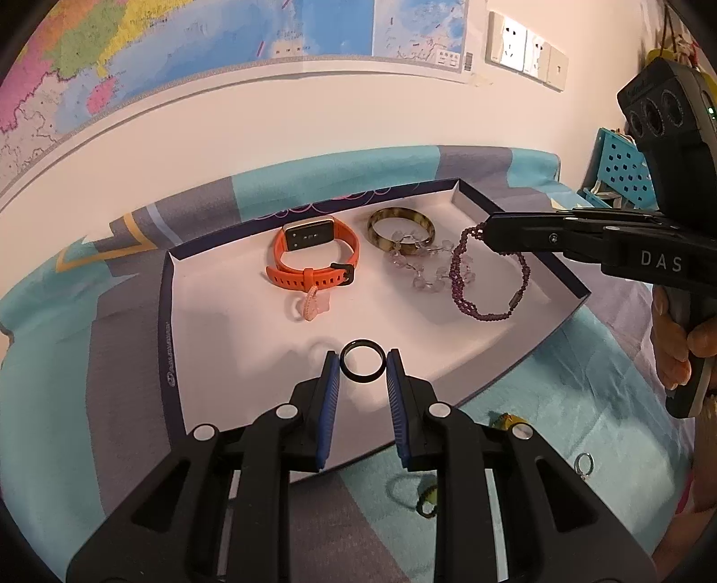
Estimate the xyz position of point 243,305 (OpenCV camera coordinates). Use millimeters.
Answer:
(-83, 12, 182)

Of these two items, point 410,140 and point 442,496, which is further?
point 410,140

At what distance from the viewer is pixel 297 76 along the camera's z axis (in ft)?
0.668

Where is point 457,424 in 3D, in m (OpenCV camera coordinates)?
(0.028, 0.039, 0.069)

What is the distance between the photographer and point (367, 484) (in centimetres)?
11.4

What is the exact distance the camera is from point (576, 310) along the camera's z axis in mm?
158

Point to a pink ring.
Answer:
[312, 305]

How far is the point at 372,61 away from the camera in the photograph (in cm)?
21.9

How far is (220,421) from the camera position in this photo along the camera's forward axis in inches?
5.02

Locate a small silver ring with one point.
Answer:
(584, 464)

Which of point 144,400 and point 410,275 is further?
point 410,275

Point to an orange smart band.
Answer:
(314, 260)

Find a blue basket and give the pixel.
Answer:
(623, 171)

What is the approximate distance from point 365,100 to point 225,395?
0.301 meters

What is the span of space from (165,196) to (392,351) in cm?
26.3

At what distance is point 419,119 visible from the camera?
292 mm

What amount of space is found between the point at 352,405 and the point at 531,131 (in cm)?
53.4

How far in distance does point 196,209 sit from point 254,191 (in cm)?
6.1

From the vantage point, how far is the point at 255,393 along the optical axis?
0.465 ft

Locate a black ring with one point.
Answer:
[362, 344]

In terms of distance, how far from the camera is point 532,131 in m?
0.376

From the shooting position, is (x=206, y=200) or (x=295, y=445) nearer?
(x=295, y=445)

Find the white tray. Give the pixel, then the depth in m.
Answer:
[224,323], 0.171 m
